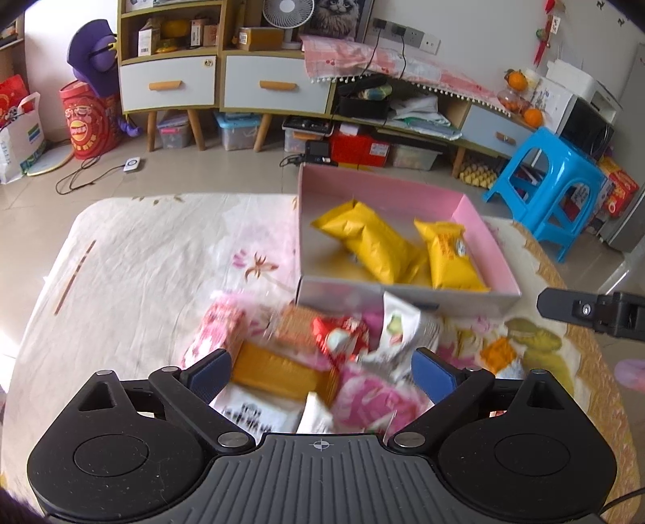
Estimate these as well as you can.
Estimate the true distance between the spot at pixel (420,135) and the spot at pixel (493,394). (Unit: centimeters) About 117.7 centimeters apart.
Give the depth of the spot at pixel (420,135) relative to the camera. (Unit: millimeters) The depth is 1040 millimeters.
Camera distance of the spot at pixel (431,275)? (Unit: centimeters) Looks like 31.9 centimeters.
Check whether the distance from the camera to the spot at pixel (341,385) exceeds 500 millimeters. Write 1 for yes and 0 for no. 0
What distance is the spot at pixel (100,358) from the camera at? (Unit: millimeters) The spot at pixel (100,358) sits about 213 millimeters away.
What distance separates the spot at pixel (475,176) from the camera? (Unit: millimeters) About 1251 millimeters.
